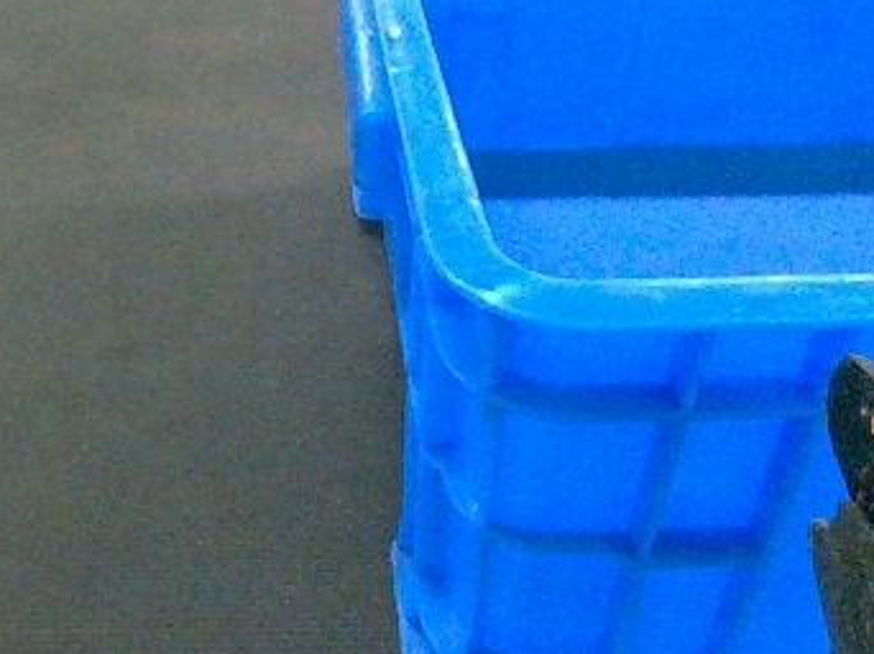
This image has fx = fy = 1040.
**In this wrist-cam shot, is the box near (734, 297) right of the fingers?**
Yes.

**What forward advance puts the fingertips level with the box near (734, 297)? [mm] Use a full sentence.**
Depth-wise, along the approach, the box near (734, 297) lies in front of the fingers by 85 millimetres.

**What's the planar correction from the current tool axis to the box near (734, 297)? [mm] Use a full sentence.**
To center the box near (734, 297) on the tool axis, the gripper moves 76 millimetres to the right and 51 millimetres down.

